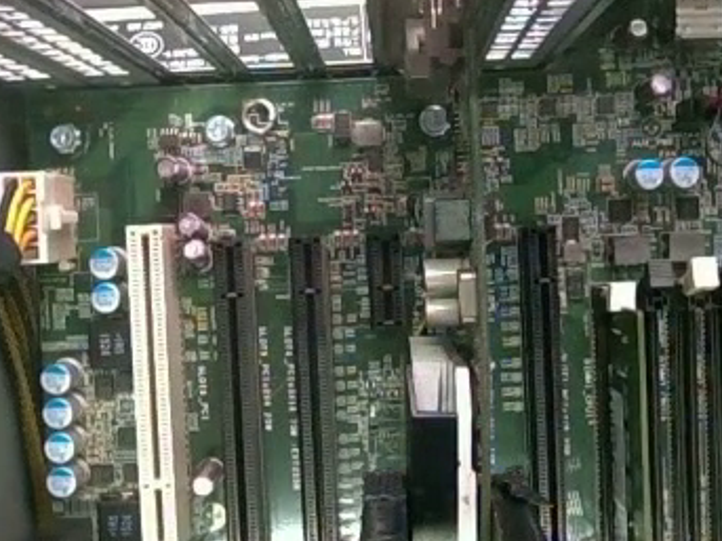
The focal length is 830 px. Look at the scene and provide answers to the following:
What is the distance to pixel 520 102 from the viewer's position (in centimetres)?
22.3

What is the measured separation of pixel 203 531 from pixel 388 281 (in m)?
0.09

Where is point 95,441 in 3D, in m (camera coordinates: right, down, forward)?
(-0.072, 0.046, 0.230)

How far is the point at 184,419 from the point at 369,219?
73 millimetres

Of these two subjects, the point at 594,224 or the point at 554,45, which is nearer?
the point at 554,45

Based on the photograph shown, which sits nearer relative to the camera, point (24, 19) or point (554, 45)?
point (24, 19)

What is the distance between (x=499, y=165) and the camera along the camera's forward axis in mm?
224

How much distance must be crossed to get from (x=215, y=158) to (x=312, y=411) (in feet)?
0.24

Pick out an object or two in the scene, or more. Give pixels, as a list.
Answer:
- gpu (445, 451)

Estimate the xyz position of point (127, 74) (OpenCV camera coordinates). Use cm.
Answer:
(-6.0, -5.1, 21.5)

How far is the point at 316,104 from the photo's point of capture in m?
0.23

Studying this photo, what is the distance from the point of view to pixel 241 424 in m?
0.23

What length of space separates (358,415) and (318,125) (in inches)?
3.15

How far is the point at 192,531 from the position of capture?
23.0 centimetres

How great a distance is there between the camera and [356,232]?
0.23 meters

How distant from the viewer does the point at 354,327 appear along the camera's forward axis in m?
0.23

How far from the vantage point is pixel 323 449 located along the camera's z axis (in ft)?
0.75

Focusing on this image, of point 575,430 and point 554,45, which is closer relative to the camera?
point 554,45
